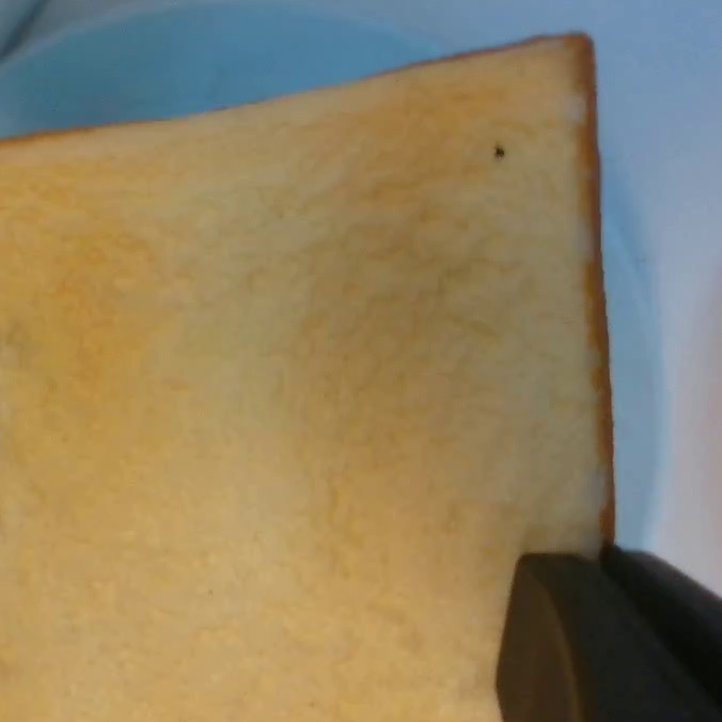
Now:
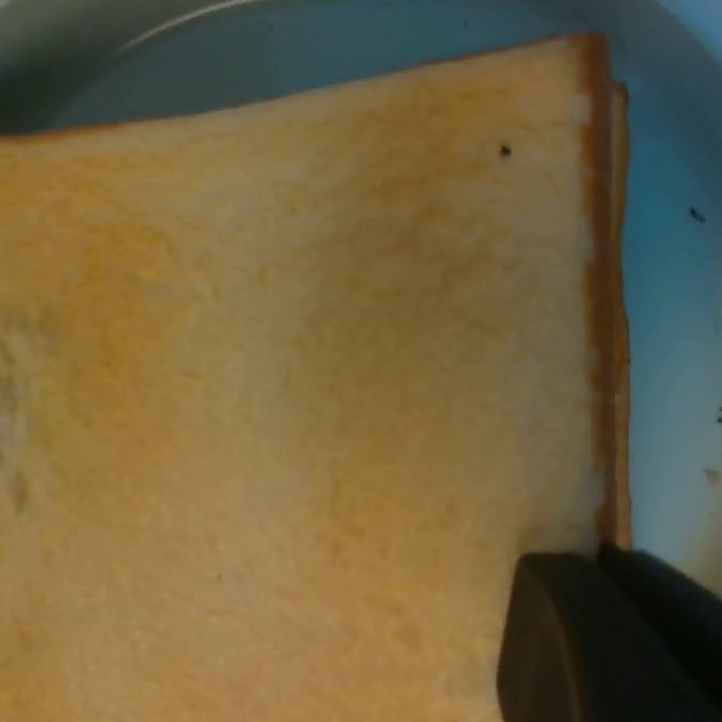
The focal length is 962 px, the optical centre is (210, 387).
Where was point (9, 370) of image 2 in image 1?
moved
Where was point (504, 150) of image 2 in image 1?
moved
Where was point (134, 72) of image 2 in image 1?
out of view
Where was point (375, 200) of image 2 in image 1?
moved
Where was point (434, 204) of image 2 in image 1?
moved
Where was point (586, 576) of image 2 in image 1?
on the gripper
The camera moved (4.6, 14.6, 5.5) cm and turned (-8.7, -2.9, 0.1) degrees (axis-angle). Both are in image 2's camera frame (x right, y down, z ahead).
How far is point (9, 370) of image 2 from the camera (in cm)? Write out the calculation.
Same point in image 1: it moved, so can't triangulate
Estimated depth ≈ 14.0 cm
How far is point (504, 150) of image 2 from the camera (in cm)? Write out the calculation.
Same point in image 1: it moved, so can't triangulate
Estimated depth ≈ 12.0 cm
